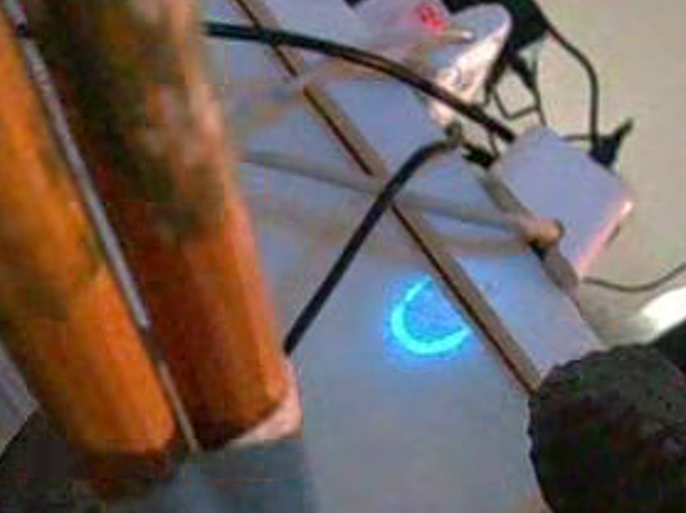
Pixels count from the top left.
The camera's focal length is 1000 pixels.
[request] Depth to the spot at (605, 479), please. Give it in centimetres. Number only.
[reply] 8.7
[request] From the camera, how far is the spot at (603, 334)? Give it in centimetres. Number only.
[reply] 50.6
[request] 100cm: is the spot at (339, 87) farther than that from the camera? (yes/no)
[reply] No.
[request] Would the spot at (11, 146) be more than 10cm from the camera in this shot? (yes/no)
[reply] No.
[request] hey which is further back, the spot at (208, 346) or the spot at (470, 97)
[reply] spot at (470, 97)
